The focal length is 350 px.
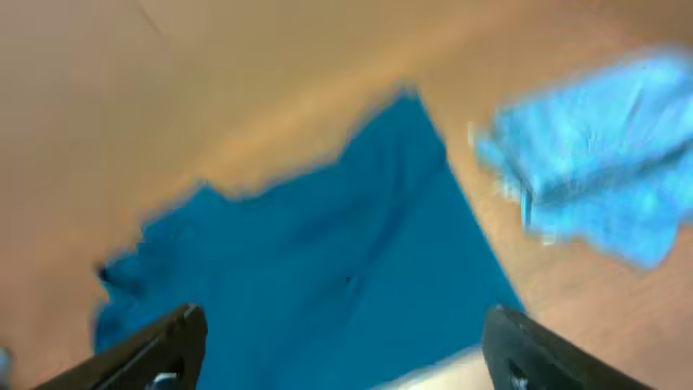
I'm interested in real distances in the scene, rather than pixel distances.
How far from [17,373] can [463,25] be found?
1127mm

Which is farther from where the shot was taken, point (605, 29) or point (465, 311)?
point (605, 29)

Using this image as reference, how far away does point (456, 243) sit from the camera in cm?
53.1

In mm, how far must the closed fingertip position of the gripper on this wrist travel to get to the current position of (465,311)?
445

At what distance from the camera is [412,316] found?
19.86 inches

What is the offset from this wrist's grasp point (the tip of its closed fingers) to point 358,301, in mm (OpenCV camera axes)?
(24, 130, 439)

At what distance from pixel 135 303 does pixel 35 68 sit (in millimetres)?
424

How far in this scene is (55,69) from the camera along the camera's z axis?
524 mm

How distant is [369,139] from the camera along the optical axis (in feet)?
2.19

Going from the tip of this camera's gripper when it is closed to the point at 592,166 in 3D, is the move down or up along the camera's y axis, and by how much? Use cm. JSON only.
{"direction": "up", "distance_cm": 6.9}

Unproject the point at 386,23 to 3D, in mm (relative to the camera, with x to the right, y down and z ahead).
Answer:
(83, -331, 682)

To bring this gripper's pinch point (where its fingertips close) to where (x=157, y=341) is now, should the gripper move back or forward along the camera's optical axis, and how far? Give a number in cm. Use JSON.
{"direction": "back", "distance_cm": 2.4}

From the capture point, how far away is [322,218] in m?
0.62

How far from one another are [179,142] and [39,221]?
341 mm

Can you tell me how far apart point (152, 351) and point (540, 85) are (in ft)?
2.27

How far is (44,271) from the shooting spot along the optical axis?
2.583ft

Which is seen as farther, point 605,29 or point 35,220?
point 35,220

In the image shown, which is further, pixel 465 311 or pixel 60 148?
pixel 60 148

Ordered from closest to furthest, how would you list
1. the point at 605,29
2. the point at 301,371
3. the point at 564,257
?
1. the point at 564,257
2. the point at 301,371
3. the point at 605,29

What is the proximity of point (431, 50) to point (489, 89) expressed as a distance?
15.9 centimetres

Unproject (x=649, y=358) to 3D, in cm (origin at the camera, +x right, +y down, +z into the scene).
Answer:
(35.6, 19.1, 40.5)

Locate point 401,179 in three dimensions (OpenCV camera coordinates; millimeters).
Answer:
(100, -24, 608)

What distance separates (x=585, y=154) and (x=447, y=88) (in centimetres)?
28.2

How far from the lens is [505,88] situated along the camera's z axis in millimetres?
624

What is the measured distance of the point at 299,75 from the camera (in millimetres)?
695

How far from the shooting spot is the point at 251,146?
75.6 cm

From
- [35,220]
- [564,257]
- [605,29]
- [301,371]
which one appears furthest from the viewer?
[35,220]
